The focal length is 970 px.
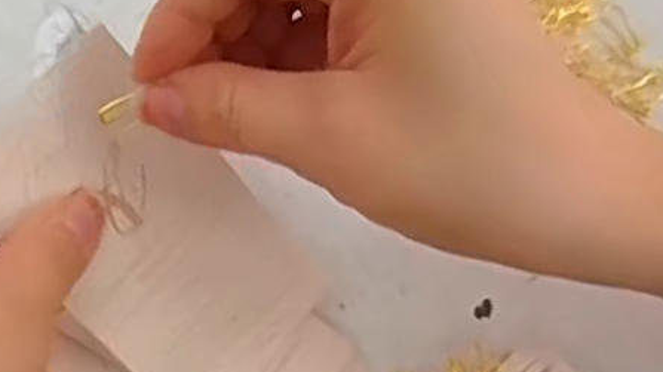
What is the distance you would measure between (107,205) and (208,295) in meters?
0.040

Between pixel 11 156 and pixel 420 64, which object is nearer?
pixel 420 64

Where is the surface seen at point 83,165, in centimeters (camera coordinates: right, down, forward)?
(-6.7, -0.6, 26.0)

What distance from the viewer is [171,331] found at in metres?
0.276

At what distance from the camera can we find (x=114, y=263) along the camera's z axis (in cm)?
26.8

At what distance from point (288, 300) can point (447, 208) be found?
102mm

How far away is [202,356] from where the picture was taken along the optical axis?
28.0 centimetres

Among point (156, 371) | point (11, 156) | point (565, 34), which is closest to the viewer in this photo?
point (11, 156)

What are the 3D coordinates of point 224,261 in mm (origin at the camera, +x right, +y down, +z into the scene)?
(-31, 22, 283)

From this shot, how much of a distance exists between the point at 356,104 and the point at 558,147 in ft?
0.139

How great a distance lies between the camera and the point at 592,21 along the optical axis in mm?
357

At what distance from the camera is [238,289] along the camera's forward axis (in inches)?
11.19

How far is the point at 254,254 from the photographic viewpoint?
28.6 centimetres

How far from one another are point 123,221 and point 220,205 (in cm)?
2.9

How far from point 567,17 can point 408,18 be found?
0.178 metres

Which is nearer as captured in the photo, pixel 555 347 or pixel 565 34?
pixel 555 347

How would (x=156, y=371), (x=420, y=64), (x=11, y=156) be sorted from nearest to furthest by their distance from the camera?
1. (x=420, y=64)
2. (x=11, y=156)
3. (x=156, y=371)

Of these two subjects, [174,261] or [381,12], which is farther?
[174,261]

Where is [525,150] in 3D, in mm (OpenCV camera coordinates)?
(39, -7, 198)

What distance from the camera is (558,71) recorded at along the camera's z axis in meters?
0.204

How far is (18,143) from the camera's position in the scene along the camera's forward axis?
24.8 centimetres

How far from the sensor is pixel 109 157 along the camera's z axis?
264mm

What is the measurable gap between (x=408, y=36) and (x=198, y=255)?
0.372ft
